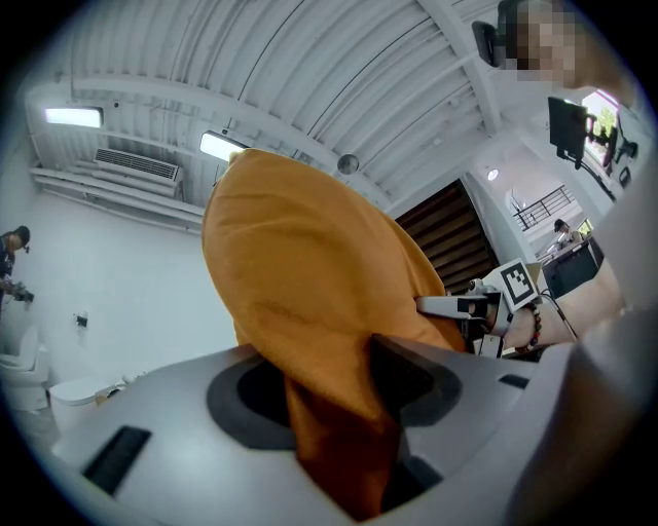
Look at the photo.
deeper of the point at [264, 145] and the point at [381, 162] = the point at [381, 162]
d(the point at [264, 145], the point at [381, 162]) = 1.31 metres
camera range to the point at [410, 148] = 1.44 metres
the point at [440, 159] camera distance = 1.46 metres
